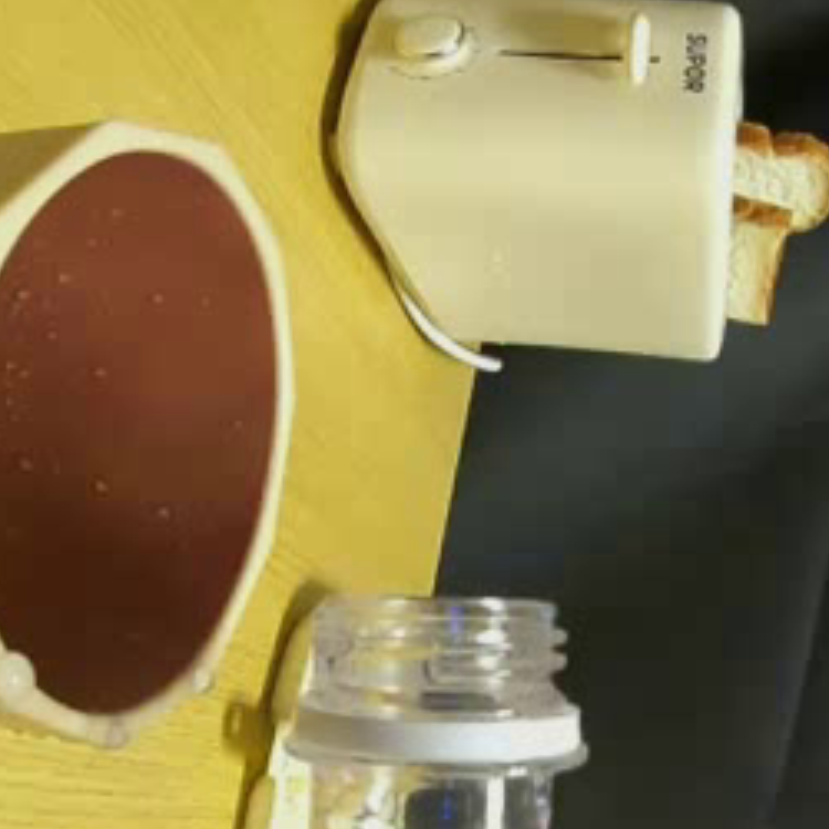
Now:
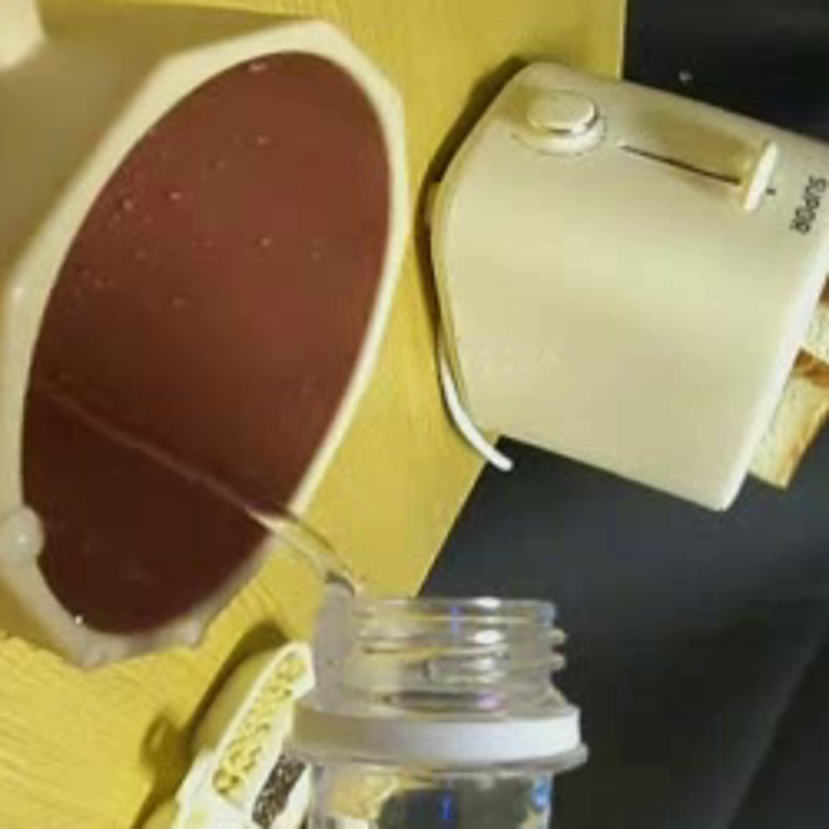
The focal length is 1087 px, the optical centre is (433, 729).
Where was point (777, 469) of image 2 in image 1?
[752, 308]
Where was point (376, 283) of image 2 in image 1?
[269, 317]
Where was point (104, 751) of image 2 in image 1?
[188, 751]
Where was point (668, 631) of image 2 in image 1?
[702, 479]
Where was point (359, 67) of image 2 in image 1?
[177, 144]
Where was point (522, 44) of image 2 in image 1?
out of view
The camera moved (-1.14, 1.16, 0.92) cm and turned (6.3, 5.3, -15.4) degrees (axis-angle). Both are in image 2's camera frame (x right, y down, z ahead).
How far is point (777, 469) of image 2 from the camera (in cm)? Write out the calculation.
Same point in image 1: (752, 308)
Lens distortion: too large to triangulate
Estimated depth ≈ 52.0 cm
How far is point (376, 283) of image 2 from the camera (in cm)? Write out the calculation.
Same point in image 1: (269, 317)
Lens distortion: too large to triangulate
Estimated depth ≈ 12.7 cm
